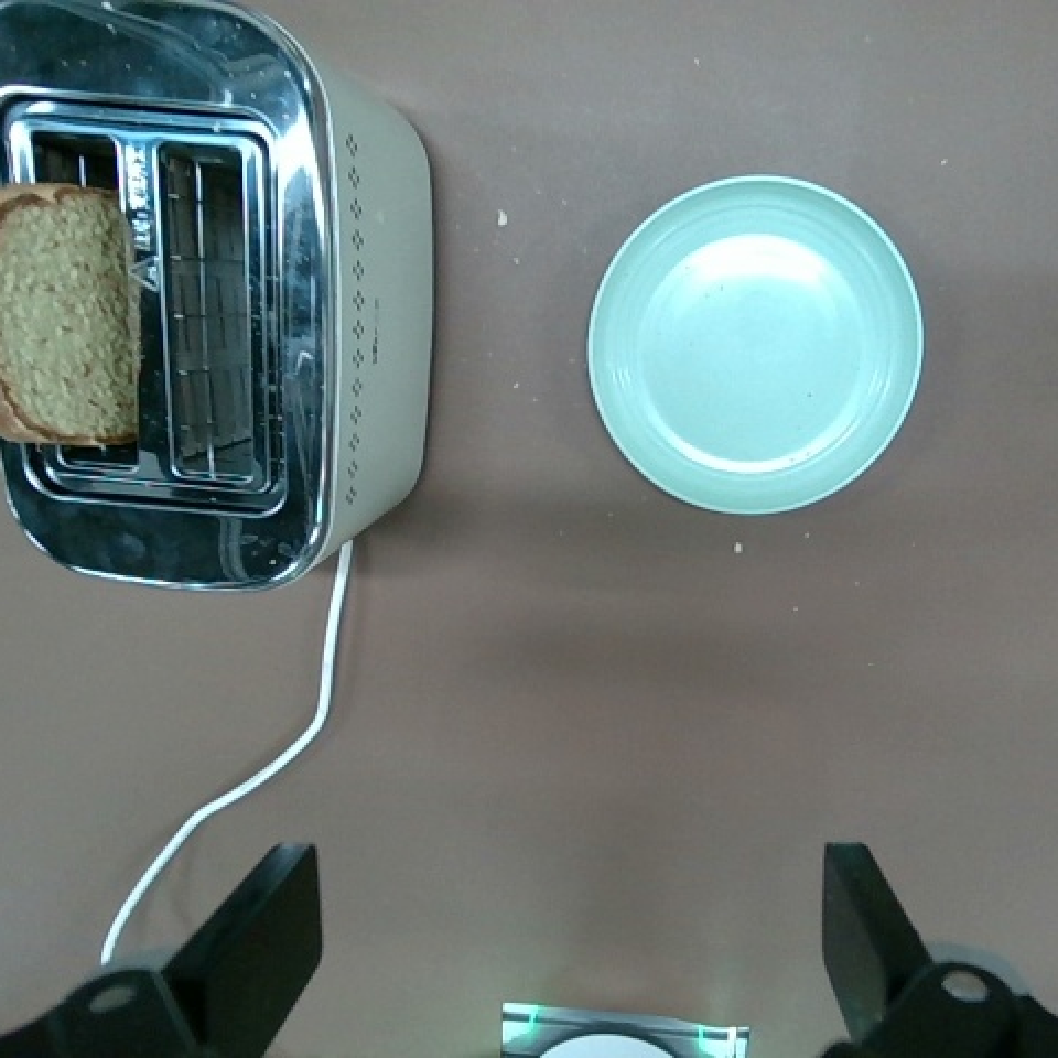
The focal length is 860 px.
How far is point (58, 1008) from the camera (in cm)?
10.4
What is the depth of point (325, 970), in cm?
67.3
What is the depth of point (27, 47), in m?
0.335
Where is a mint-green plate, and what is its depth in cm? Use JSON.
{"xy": [757, 340], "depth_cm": 52.3}
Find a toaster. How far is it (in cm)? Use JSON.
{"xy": [272, 186], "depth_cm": 34.7}
